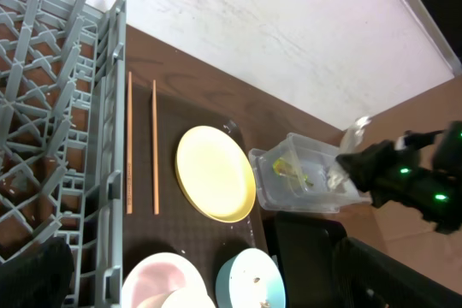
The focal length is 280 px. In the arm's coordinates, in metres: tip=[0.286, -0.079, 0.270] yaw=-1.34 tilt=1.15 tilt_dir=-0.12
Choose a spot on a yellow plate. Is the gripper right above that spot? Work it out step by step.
Yellow plate: at (216, 178)
Spot straight below the gripper: (31, 304)
Gap right in the picture ≈ 0.240 m
Gap up in the picture ≈ 0.219 m
Picture right, in the arm's axes = (cos(yaw), sin(yaw)) = (cos(-1.34), sin(-1.34)) = (0.229, -0.973)
Picture up, in the arm's axes = (-sin(yaw), cos(yaw)) = (0.973, 0.229)
Move = gap right × picture right + gap up × picture up = 0.240 × (0.229, -0.973) + 0.219 × (0.973, 0.229) = (0.268, -0.183) m
Target = tip + move = (0.286, -0.079) + (0.268, -0.183) = (0.554, -0.262) m
Distance to move = √(0.268² + (-0.183)²) = 0.325 m
Lined up (within 0.02 m)? 0.325 ≥ 0.02, so no
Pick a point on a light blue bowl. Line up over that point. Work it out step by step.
Light blue bowl: at (251, 265)
Spot straight below the gripper: (31, 304)
Gap right in the picture ≈ 0.306 m
Gap up in the picture ≈ 0.073 m
Picture right, in the arm's axes = (cos(yaw), sin(yaw)) = (cos(-1.34), sin(-1.34)) = (0.229, -0.973)
Picture up, in the arm's axes = (-sin(yaw), cos(yaw)) = (0.973, 0.229)
Move = gap right × picture right + gap up × picture up = 0.306 × (0.229, -0.973) + 0.073 × (0.973, 0.229) = (0.141, -0.281) m
Target = tip + move = (0.286, -0.079) + (0.141, -0.281) = (0.427, -0.360) m
Distance to move = √(0.141² + (-0.281)²) = 0.314 m
Lined up to begin with (within 0.02 m)? 0.314 ≥ 0.02, so no
